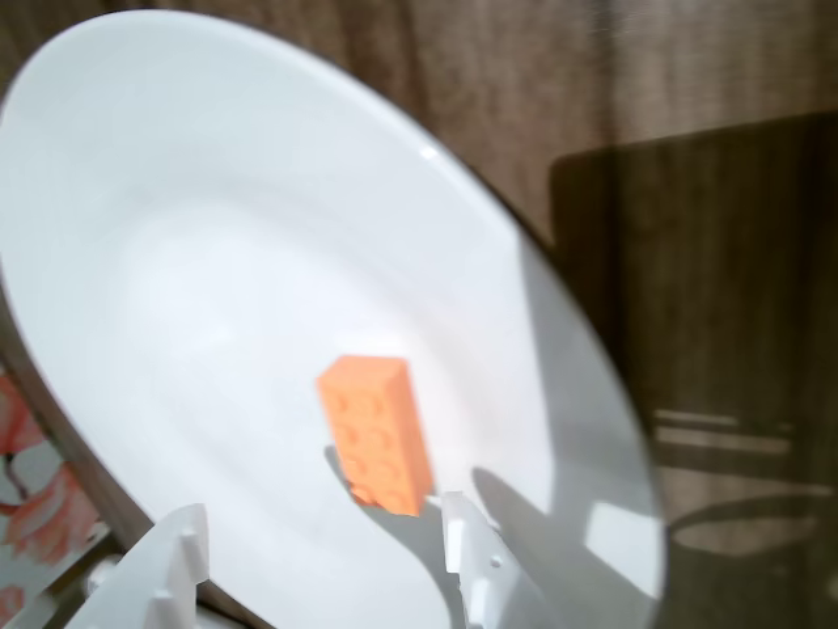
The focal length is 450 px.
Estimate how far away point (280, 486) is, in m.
0.134
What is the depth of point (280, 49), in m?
0.063
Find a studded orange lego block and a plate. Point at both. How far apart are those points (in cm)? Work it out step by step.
Studded orange lego block: pixel (364, 389), depth ≈ 9.0 cm
Plate: pixel (225, 219), depth ≈ 9.8 cm
Difference across the image ≈ 4.7 cm
Depth difference = 9.8 − 9.0 = 0.8 cm
Distance = √(difference across the image² + depth difference²) = √(4.7² + 0.8²) = 4.8 cm
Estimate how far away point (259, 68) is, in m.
0.067
